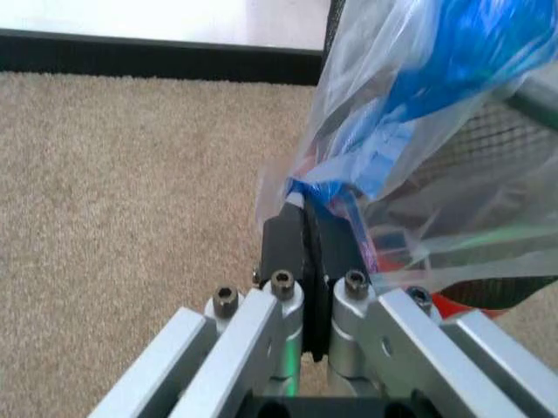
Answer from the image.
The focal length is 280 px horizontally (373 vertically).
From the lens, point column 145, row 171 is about 38.4 cm away.
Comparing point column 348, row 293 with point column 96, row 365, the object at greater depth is point column 96, row 365.
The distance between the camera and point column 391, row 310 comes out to 7.0 cm.
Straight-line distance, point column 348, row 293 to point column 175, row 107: 42.7 cm.
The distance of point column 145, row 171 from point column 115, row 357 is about 18.4 cm.
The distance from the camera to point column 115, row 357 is 27.9 cm.
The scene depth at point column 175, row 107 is 44.4 cm.
